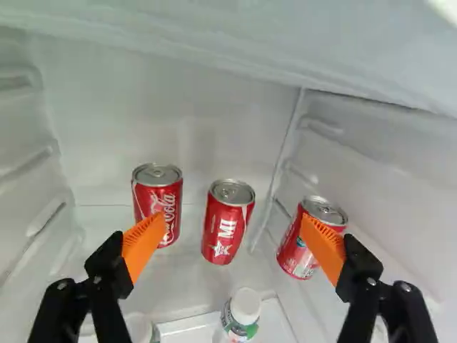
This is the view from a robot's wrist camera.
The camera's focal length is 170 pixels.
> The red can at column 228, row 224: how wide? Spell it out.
five centimetres
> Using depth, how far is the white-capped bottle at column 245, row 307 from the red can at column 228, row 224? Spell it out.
twelve centimetres
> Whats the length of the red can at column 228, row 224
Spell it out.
eleven centimetres
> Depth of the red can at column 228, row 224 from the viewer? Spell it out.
nineteen centimetres
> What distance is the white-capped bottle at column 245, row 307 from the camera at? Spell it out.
twenty-two centimetres
